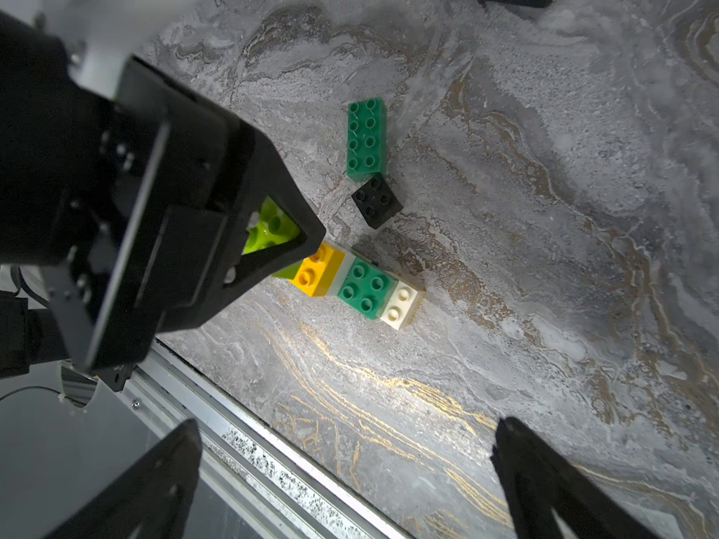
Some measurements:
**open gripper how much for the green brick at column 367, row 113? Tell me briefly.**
About 3.4 centimetres across.

